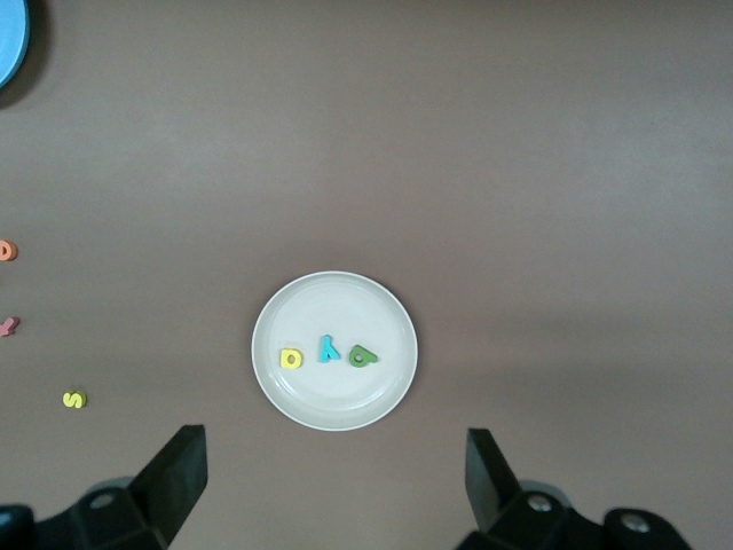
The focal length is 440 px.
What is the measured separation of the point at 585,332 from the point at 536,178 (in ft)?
0.653

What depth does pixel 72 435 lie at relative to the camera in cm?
58.2

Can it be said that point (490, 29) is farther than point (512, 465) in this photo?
No

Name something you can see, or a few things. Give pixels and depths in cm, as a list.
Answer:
- beige plate [335, 311]: 54.3 cm

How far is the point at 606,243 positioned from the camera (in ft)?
1.727

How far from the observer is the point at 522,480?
1.875 ft

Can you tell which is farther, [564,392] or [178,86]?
[564,392]

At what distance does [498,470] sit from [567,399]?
1.626 ft

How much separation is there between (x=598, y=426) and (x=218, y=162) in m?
0.574

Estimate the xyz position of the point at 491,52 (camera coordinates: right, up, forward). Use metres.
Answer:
(0.139, 0.255, 0.500)

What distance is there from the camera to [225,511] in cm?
59.2

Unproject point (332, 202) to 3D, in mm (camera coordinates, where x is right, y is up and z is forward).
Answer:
(-44, 89, 529)

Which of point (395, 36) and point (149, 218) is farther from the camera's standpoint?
point (149, 218)

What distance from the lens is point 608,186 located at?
1.697 ft

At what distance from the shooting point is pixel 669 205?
0.518 meters

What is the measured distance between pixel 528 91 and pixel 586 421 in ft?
1.346

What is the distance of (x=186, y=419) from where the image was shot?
574 mm

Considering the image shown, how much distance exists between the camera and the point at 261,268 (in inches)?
21.38
